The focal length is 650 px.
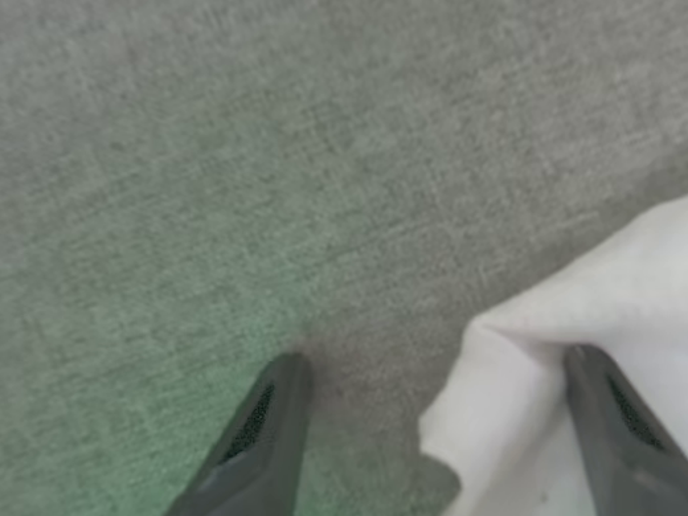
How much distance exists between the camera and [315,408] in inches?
4.02

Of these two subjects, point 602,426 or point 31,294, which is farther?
point 31,294

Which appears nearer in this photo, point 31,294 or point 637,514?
point 637,514

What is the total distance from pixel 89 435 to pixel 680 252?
9.6 centimetres

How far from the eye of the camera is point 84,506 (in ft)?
0.357

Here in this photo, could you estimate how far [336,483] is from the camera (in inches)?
3.98

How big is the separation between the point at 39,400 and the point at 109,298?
2.0 centimetres

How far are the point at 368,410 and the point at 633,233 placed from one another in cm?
4.9

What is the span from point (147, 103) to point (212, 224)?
0.022m

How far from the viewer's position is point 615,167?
0.301ft

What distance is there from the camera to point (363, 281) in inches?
3.92

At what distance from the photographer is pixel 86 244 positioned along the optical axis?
109 millimetres

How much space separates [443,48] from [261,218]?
1.52 inches

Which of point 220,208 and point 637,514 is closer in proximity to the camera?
point 637,514

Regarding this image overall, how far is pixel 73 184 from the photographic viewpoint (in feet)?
0.360

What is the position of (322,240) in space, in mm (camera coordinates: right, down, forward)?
(-3, -3, 101)

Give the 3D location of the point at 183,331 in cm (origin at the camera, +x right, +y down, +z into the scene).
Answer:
(-2.5, 1.1, 10.6)

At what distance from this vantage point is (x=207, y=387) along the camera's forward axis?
105 mm

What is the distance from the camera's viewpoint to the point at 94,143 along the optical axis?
109 mm

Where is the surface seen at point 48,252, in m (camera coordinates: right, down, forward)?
(-0.047, -0.001, 0.110)
